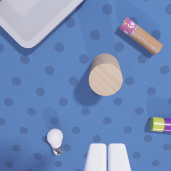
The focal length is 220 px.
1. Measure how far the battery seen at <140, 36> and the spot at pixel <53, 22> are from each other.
I get 9.1 centimetres.
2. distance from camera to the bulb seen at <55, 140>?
Its depth is about 27.3 centimetres.
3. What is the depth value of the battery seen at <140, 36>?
22.7 centimetres from the camera.
